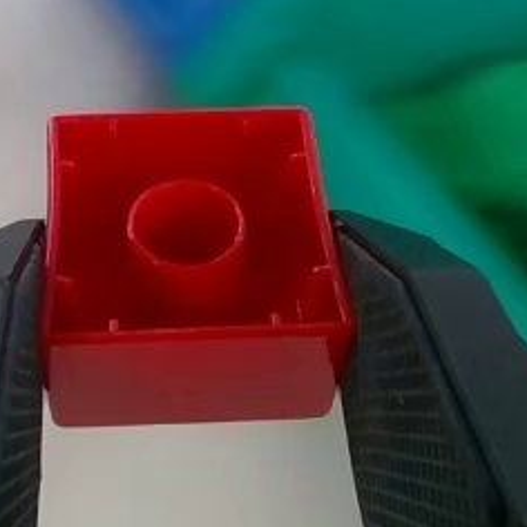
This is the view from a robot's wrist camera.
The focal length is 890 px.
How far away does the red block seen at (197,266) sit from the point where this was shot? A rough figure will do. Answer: Roughly 9 cm from the viewpoint.
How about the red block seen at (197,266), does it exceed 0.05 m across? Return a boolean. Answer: false
